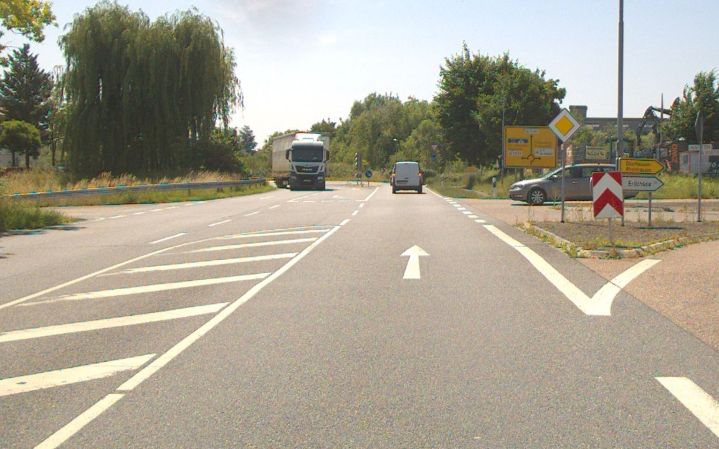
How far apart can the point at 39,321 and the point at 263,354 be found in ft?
11.0

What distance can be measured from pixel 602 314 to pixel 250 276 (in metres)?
5.73

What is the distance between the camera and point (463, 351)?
28.1 feet

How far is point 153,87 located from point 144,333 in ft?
230

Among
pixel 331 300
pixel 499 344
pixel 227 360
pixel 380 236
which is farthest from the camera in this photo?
pixel 380 236

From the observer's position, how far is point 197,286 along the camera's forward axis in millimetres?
13329

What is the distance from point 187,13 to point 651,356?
7361cm

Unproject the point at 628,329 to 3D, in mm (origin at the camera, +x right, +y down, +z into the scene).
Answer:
(2562, 963, 9495)

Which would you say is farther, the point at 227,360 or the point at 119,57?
the point at 119,57

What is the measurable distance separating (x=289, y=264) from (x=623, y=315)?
711 cm

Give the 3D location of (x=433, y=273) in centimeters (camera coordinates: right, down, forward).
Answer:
(106, 67, 1434)

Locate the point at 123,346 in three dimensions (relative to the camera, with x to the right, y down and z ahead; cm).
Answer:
(-207, 102, 919)

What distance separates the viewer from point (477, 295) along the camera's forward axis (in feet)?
39.3

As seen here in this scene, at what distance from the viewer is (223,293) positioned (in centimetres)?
1261

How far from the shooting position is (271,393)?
23.1 ft

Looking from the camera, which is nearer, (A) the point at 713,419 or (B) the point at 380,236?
(A) the point at 713,419

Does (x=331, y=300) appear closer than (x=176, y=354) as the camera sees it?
No

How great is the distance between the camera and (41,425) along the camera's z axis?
6.35 meters

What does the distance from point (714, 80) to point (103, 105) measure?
47939 millimetres

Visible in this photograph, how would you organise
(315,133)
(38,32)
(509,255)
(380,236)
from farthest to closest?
(315,133)
(38,32)
(380,236)
(509,255)

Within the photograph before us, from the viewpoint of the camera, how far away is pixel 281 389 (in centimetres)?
728

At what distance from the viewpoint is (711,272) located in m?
14.2

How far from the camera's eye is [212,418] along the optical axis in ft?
21.2
